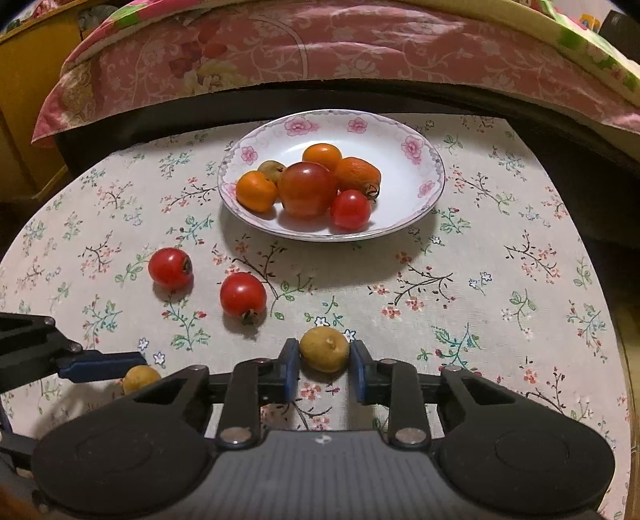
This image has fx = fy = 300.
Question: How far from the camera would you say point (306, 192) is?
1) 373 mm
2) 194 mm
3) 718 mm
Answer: 2

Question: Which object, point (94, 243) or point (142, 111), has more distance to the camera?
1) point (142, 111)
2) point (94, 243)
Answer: 1

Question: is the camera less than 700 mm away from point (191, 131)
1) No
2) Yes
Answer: 2

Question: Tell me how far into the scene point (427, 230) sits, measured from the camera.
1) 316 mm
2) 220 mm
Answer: 2

